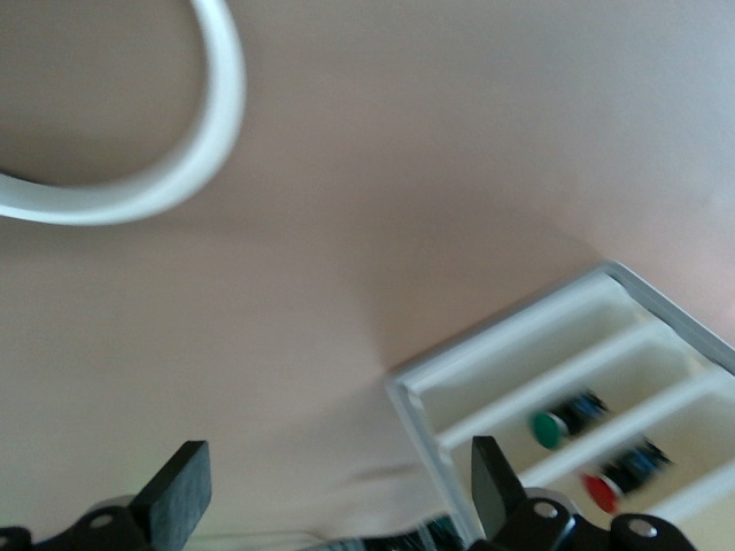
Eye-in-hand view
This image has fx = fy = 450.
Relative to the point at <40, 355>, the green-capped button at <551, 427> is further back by 14 cm.
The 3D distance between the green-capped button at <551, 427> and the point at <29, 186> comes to 46 cm.
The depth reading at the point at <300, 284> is 35 cm.
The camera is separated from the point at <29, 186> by 23 cm.
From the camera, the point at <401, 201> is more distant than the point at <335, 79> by 7 cm.
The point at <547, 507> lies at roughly 10 cm from the camera.
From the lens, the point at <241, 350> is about 37 cm away.
